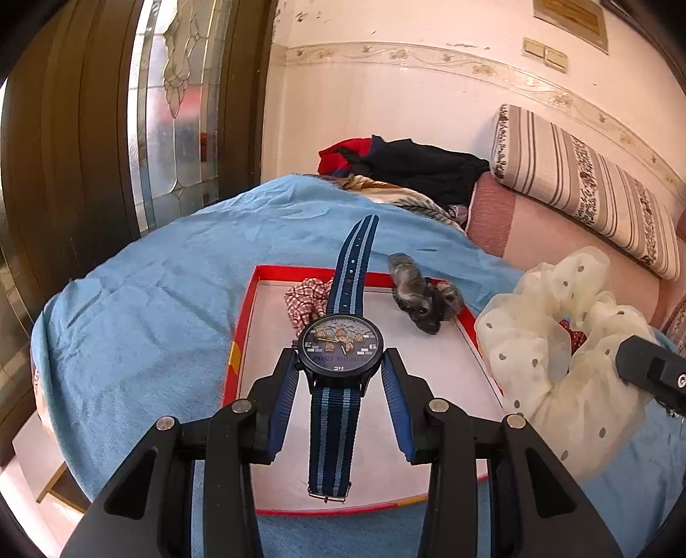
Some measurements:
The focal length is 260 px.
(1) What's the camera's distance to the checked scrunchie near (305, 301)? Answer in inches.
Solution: 10.1
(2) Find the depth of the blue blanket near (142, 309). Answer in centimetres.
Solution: 25.4
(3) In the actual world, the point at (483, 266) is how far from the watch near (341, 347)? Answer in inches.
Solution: 18.6
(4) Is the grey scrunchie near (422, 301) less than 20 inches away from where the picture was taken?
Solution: Yes.
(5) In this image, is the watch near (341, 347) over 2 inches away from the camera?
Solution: Yes.
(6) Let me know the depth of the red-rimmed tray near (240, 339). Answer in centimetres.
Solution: 22.6
